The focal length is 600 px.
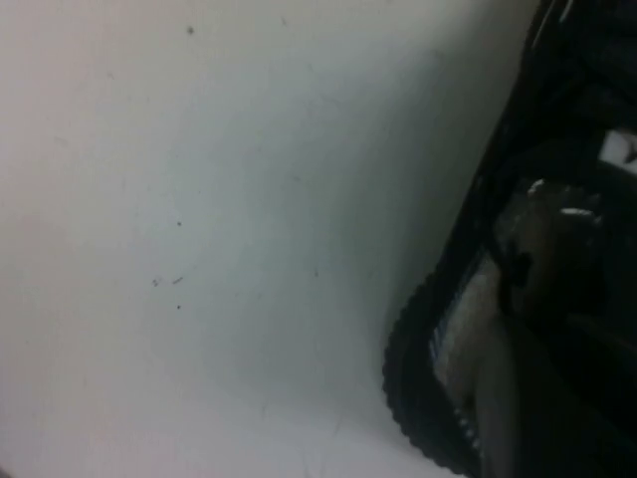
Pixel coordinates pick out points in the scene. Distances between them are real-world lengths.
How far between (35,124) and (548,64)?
25.6cm

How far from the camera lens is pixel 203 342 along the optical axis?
29.4 centimetres

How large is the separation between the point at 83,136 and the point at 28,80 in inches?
1.77

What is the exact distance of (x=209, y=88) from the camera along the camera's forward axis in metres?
0.30

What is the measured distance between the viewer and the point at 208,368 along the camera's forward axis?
11.53 inches

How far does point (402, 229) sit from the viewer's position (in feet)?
0.91

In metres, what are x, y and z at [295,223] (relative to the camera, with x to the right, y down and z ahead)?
(-0.007, -0.011, 0.288)

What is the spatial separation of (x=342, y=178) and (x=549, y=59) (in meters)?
0.11

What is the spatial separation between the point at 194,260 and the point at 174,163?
0.164ft

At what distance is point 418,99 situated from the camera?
0.28 metres

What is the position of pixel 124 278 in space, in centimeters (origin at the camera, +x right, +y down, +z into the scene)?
(-9.3, 1.6, 30.3)

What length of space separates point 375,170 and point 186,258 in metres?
0.10

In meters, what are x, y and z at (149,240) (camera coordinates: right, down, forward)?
(-0.081, -0.003, 0.302)

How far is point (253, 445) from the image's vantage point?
11.30 inches

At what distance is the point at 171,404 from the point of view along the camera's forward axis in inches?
11.64

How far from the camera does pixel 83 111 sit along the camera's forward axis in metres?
0.31

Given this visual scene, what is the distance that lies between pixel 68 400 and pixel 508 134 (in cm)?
25.0

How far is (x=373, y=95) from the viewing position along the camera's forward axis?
28.4cm
